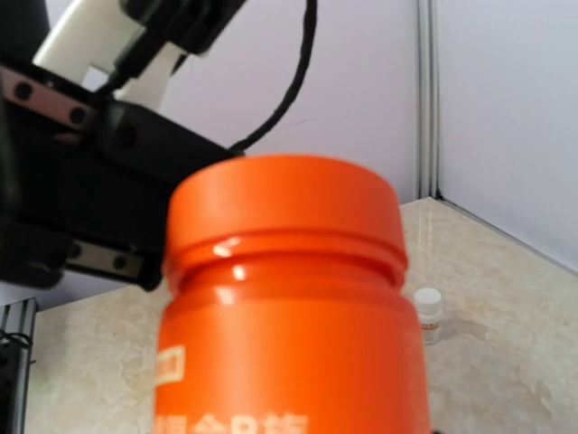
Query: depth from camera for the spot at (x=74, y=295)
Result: 69.5 centimetres
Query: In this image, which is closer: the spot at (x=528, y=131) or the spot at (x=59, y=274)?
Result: the spot at (x=59, y=274)
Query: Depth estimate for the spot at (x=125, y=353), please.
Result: 53.9 centimetres
